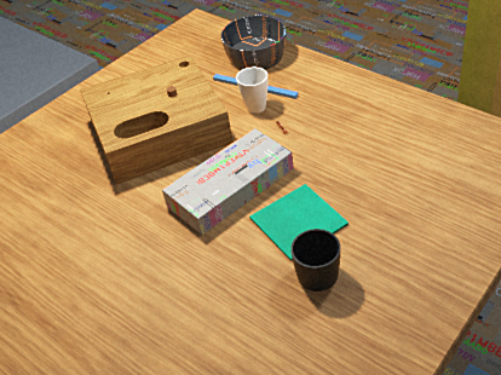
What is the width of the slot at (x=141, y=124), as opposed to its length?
about 3.9 cm
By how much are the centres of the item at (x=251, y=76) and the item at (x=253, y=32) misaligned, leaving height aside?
about 14.1 cm
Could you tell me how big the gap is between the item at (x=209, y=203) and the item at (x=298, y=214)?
about 2.3 cm
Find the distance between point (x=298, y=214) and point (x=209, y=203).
about 11.2 cm
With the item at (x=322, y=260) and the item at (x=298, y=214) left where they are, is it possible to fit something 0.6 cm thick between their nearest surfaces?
yep
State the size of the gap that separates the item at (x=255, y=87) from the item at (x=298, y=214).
about 17.2 cm
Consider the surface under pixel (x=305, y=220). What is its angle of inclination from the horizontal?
about 0 degrees
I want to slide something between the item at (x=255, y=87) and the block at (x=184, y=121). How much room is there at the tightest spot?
about 3.8 cm
